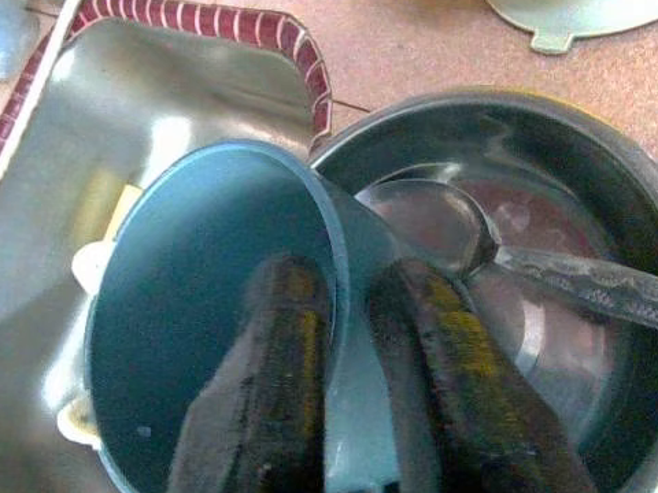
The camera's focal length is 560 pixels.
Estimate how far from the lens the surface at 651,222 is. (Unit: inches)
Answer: 5.7
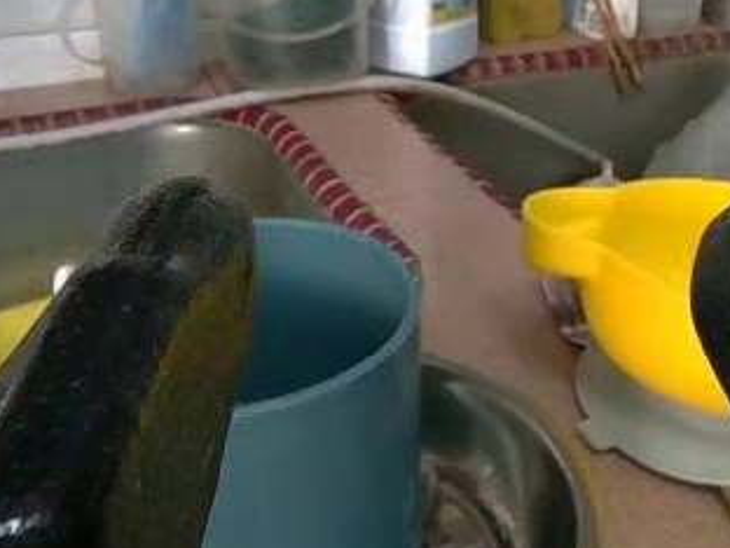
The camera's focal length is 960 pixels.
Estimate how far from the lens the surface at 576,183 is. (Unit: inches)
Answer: 30.1
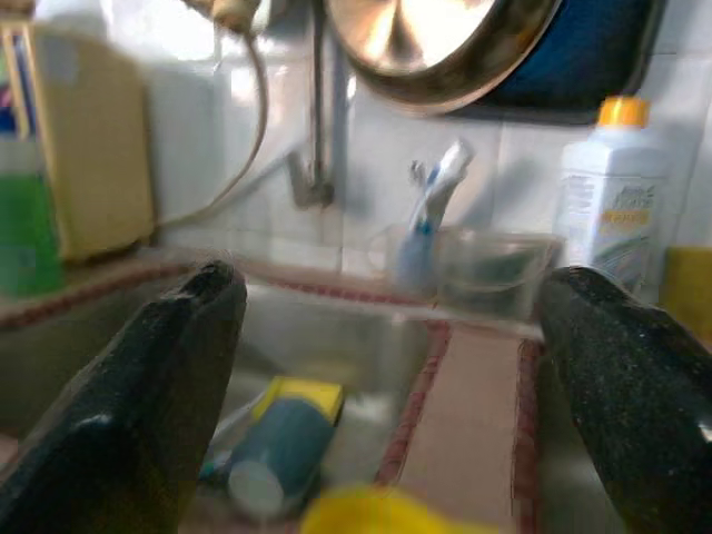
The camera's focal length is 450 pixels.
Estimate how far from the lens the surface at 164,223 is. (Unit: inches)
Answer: 28.1
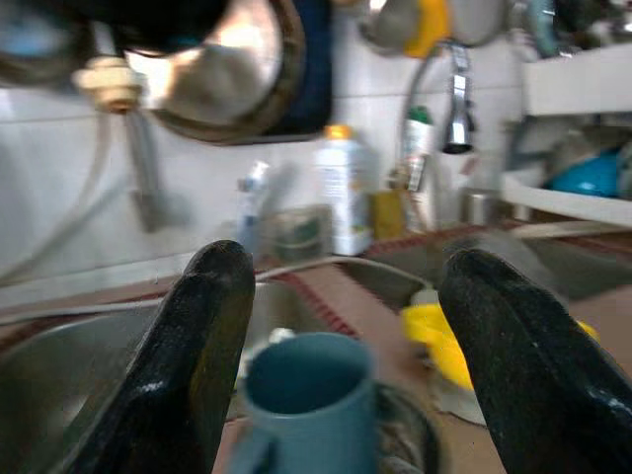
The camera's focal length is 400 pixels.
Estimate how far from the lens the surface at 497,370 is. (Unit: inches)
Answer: 3.0
